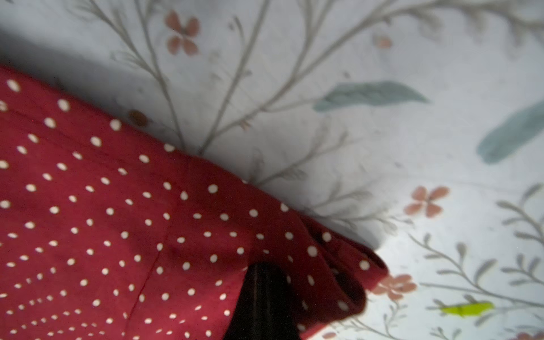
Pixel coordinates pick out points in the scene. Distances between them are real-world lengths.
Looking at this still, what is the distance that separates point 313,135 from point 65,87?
0.309ft

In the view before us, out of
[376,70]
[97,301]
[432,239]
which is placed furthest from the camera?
[97,301]

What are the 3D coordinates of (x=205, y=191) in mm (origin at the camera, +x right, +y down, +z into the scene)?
(-26, 9, 82)

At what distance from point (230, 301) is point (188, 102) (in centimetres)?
9.9

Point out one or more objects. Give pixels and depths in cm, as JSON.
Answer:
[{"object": "hem", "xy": [338, 274], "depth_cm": 8.5}]

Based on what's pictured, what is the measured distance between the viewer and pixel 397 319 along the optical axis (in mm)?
104

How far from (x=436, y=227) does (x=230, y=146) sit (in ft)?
0.292

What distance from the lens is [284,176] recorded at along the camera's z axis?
7.6 cm

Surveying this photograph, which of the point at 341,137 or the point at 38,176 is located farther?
the point at 38,176

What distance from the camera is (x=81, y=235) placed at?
10.1cm

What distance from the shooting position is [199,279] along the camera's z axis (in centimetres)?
10.0

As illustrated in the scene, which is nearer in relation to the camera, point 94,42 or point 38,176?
point 94,42

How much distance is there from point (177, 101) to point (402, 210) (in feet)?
0.311

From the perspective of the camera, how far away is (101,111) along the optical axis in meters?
0.072

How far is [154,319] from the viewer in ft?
0.379

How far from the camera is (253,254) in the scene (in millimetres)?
90

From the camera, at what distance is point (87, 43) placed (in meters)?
0.064

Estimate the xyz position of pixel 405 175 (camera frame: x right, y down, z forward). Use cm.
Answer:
(5.2, 0.3, 7.1)
